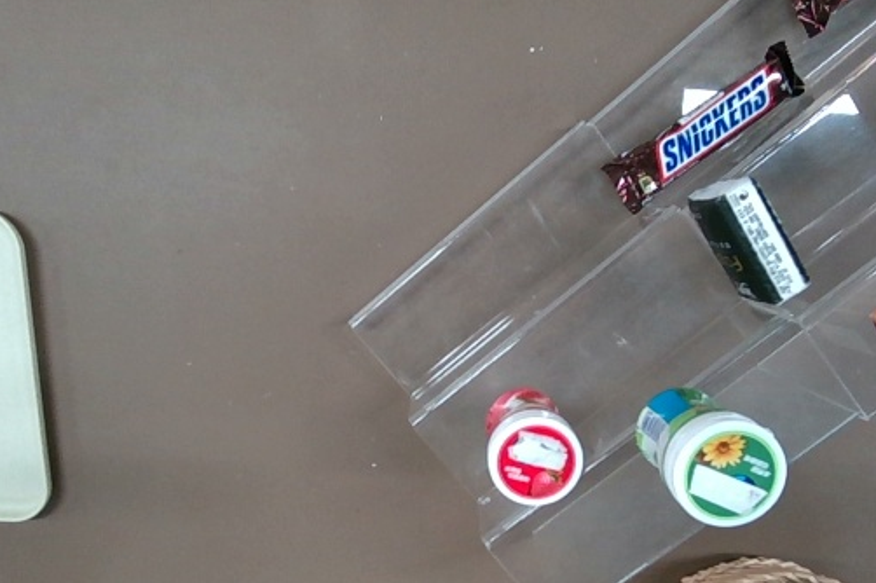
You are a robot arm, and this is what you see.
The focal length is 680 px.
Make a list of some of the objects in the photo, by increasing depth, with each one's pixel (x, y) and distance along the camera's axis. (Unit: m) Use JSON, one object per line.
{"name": "white round container", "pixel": [725, 468], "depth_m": 0.318}
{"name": "chocolate bar", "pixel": [740, 227], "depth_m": 0.383}
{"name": "white round container", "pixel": [534, 456], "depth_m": 0.384}
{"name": "chocolate bar", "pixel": [641, 171], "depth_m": 0.470}

